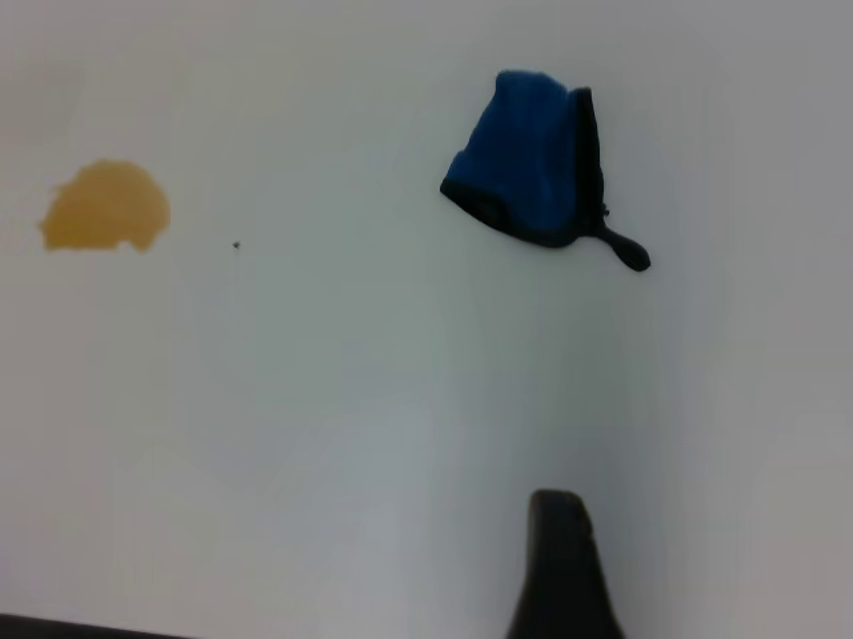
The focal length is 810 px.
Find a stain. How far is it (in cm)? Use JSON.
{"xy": [108, 207], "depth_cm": 54.7}
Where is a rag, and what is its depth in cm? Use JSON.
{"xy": [531, 157], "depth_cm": 51.9}
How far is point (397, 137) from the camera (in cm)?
55.2
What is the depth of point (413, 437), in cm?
49.8
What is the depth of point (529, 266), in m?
0.523
